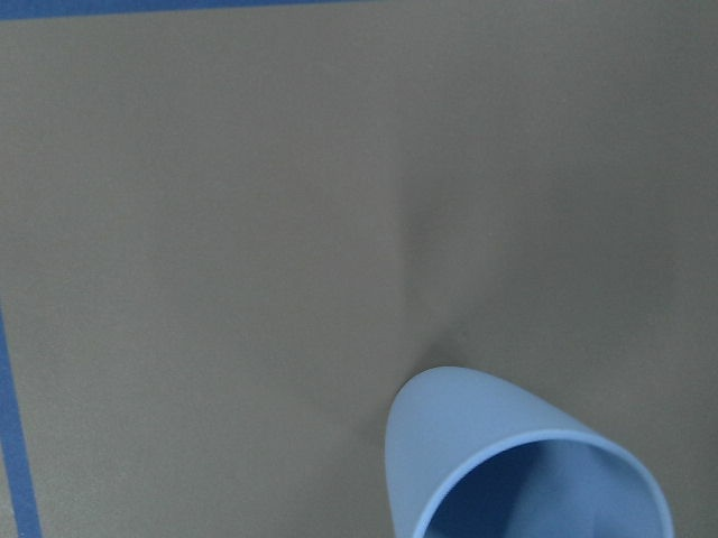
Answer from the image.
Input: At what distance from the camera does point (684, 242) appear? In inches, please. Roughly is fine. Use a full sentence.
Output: From where the picture was taken, point (684, 242) is about 10 in away.
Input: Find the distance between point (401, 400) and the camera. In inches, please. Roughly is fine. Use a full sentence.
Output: The distance from the camera to point (401, 400) is 9 in.
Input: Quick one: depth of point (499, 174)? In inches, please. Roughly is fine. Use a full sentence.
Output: The distance from the camera to point (499, 174) comes out to 9 in.
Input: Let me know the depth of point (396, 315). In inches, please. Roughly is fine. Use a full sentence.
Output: Point (396, 315) appears at a camera distance of 9 in.
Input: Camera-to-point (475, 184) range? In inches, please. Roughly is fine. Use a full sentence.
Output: The distance from the camera to point (475, 184) is 9 in.
